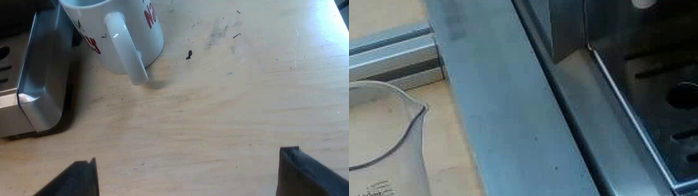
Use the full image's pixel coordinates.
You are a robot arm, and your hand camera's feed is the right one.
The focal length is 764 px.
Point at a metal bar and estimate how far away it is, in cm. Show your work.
Position in the image: (500, 95)
Endpoints: (453, 93), (540, 66)
Size in the image = √((540 - 453)² + (93 - 66)²) = 91 px
True size ≈ 5.0 cm
Distance from the camera = focal length × true size / size in the image = 764 × 5.0 / 91 = 42.0 cm
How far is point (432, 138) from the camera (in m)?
0.477
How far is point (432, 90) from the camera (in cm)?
50.7
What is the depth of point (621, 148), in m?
0.371
